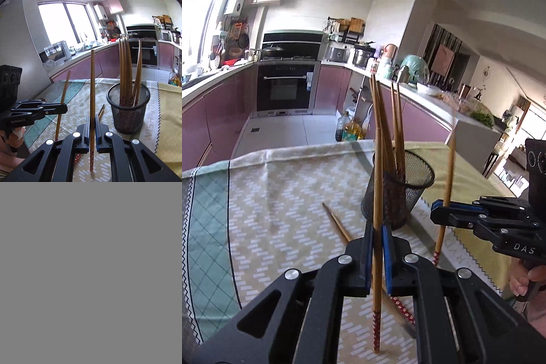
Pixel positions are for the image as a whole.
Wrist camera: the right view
**Question:** Of the surface at (270, 232) and the surface at (365, 242), which one is farther from the camera?
(A) the surface at (270, 232) (B) the surface at (365, 242)
**Answer:** (A) the surface at (270, 232)

**Question:** Q: distance between the tablecloth at (269, 207) and the surface at (463, 170)?
(A) 50.5 cm (B) 84.2 cm
**Answer:** (A) 50.5 cm

**Question:** Checking: how far is the surface at (334, 217) from my camera right now?
(A) 25.1 cm (B) 12.9 cm
**Answer:** (A) 25.1 cm

**Question:** Taking depth into account, what's the distance between the surface at (365, 242) and the surface at (291, 193)?
(A) 64.8 cm (B) 36.8 cm (C) 11.9 cm (D) 20.9 cm
**Answer:** (D) 20.9 cm

**Question:** Find the depth of the tablecloth at (269, 207).
(A) 10.7 cm (B) 23.2 cm
**Answer:** (B) 23.2 cm

**Question:** Which one is more distant from the lens: the surface at (463, 170) or the surface at (291, 193)?
(A) the surface at (463, 170) (B) the surface at (291, 193)
**Answer:** (A) the surface at (463, 170)

**Question:** How far off is the surface at (352, 252) from whoever took this picture?
(A) 4.4 cm (B) 1.1 cm (C) 2.2 cm (D) 8.8 cm
**Answer:** (D) 8.8 cm

